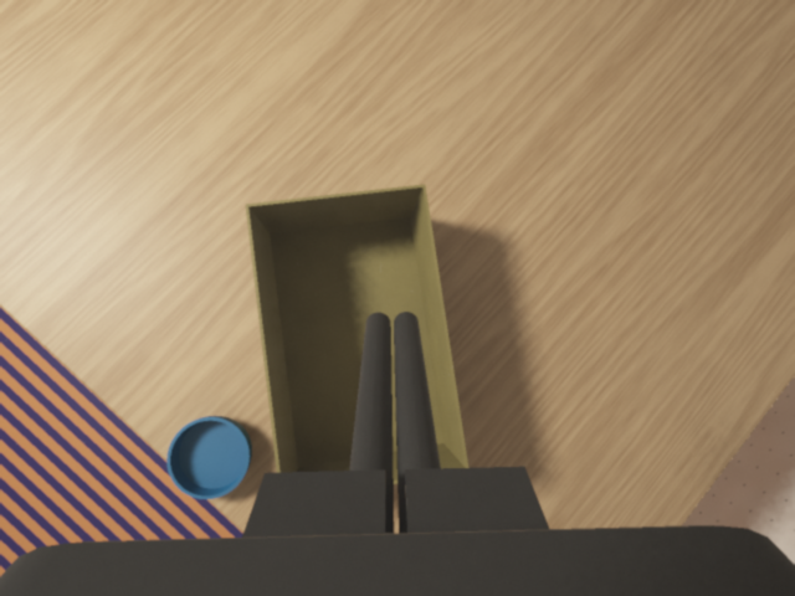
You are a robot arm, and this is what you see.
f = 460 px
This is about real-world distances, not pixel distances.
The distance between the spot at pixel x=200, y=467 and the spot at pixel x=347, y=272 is 17 centimetres.
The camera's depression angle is 82 degrees.
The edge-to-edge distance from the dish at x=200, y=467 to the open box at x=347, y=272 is 3 centimetres.
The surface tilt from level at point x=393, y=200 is 90 degrees.
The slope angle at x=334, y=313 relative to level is 0 degrees.
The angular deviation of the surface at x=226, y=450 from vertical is 90 degrees.
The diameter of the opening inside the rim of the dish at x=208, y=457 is 5 centimetres.
